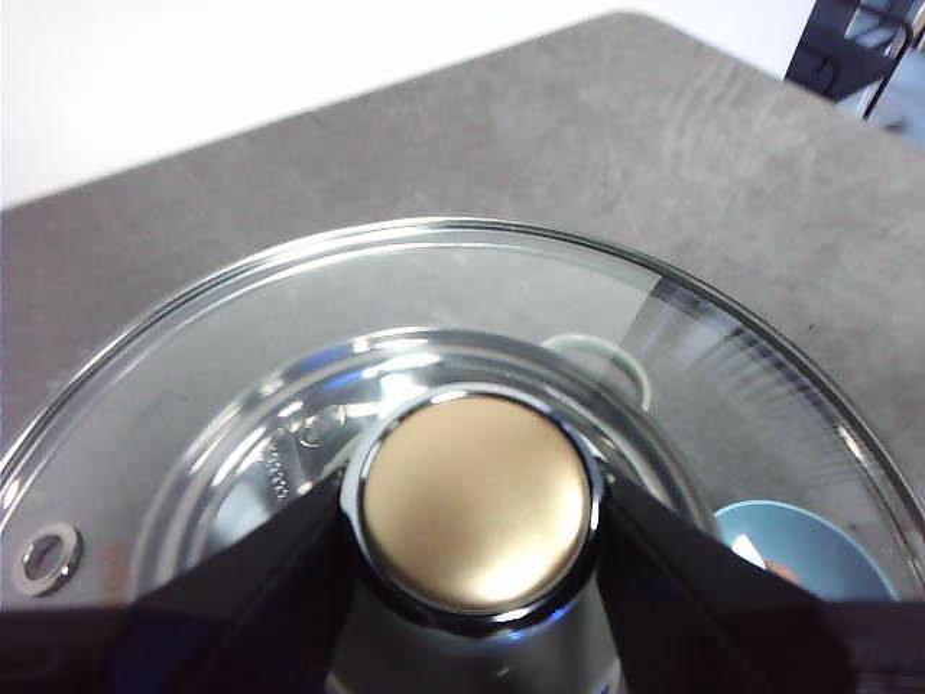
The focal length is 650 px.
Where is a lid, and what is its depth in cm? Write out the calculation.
Pixel: (242, 393)
Opposite edges: (44, 412), (858, 417)
Apparent span = √((858 − 44)² + (417 − 412)²) = 814 px
Actual span ≈ 21.7 cm
Depth = focal length × actual span / apparent span = 650 × 21.7 / 814 = 17.3 cm
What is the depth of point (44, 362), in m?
0.485
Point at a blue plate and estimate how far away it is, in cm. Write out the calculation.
Pixel: (833, 567)
Opposite edges: (795, 573), (824, 521)
Apparent span = √((824 − 795)² + (573 − 521)²) = 60 px
Actual span ≈ 3.7 cm
Depth = focal length × actual span / apparent span = 650 × 3.7 / 60 = 40.1 cm
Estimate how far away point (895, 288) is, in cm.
59.5
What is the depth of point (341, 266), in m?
0.210
